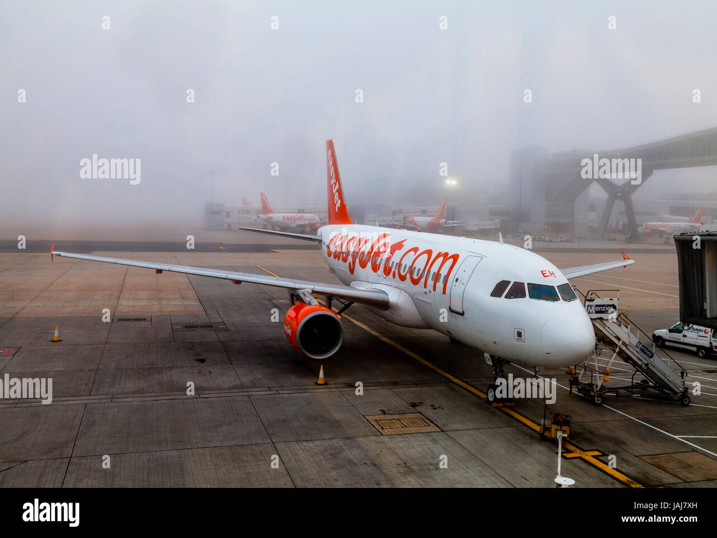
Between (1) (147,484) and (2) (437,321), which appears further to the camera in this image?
(2) (437,321)

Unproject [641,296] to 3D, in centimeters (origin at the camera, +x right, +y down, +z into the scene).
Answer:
(1902, 187, 3705)

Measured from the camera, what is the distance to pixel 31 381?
52.4 ft

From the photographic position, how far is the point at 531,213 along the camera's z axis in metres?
55.4

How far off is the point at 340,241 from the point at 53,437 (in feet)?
54.8

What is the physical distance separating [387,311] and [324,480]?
1022 centimetres

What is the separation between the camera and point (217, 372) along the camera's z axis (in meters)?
17.6

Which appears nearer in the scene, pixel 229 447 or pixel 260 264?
pixel 229 447

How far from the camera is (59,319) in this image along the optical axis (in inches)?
997

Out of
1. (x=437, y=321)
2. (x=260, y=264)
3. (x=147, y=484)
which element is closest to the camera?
(x=147, y=484)

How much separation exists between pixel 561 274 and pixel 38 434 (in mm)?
13064

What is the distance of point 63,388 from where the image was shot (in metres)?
15.6

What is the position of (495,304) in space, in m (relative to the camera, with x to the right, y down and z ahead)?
(3.51, 0.90, 14.19)

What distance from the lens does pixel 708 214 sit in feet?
204

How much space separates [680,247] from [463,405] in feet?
40.3

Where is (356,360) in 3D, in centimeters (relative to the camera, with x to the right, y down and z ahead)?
(-8, 326, 1973)

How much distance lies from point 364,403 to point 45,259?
155 feet

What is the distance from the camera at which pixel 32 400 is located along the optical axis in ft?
47.4

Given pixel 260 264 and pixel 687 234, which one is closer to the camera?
pixel 687 234

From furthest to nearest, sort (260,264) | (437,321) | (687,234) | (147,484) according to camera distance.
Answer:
(260,264)
(687,234)
(437,321)
(147,484)

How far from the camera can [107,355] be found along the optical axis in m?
19.4

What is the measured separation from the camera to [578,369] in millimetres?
18996

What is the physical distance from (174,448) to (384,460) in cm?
442
